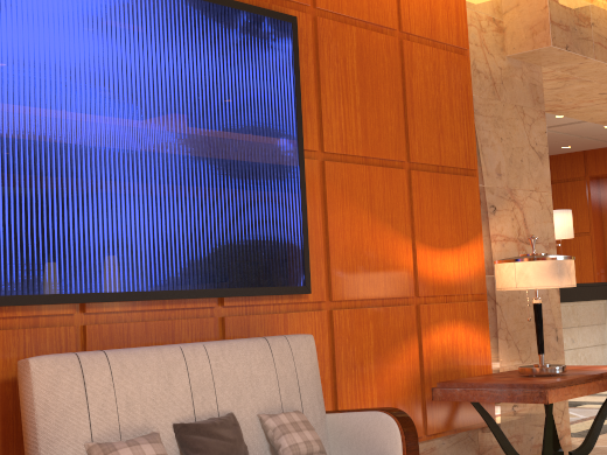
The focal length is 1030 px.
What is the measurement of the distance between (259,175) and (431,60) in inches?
73.2

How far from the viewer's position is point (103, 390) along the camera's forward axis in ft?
13.1

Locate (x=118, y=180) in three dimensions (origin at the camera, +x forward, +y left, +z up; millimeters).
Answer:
(4421, 792, 203)

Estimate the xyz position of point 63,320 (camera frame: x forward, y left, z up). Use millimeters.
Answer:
(4239, 979, -378)

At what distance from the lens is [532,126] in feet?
24.4

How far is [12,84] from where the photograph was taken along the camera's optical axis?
406cm

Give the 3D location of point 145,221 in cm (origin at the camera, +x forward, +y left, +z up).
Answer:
(451, 69, 3)

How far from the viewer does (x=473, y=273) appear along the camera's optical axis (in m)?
6.57

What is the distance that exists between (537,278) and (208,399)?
7.35 ft

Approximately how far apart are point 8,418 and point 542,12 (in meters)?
4.68

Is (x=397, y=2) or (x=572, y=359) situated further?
(x=572, y=359)

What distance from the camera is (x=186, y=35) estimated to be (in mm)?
4792

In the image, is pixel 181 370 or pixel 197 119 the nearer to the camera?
pixel 181 370

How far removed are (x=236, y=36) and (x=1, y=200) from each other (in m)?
1.59

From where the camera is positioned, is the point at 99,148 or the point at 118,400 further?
the point at 99,148

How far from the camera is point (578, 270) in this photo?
48.9 feet

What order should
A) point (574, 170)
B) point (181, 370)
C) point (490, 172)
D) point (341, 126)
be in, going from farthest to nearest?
point (574, 170), point (490, 172), point (341, 126), point (181, 370)

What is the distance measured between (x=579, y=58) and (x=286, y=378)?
3.90m

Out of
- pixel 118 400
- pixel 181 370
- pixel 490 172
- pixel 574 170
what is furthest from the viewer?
pixel 574 170

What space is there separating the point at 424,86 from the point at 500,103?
0.99m

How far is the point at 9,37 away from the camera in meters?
4.07

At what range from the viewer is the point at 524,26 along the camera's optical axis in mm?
7137

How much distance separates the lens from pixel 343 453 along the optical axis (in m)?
4.84
